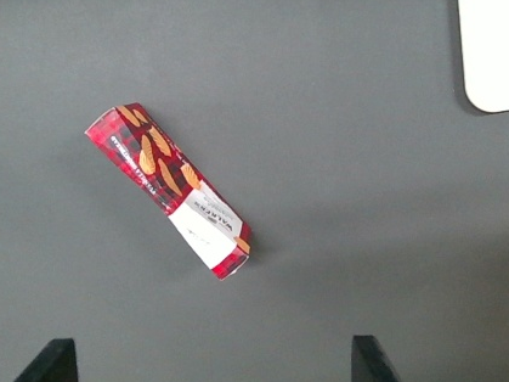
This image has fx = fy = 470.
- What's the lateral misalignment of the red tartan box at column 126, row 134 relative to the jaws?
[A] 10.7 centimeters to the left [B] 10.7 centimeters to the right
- A
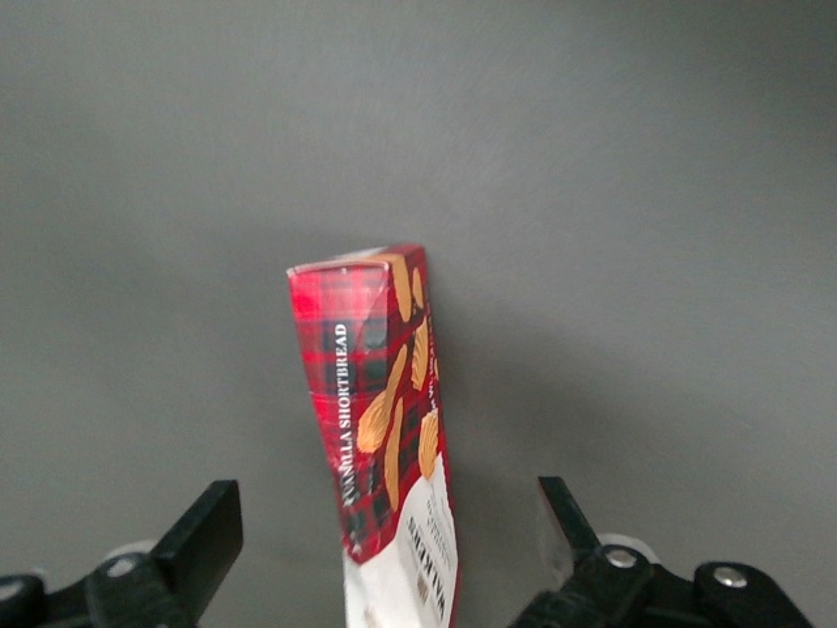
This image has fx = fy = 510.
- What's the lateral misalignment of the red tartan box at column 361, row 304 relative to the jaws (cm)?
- 1.1 centimeters to the left
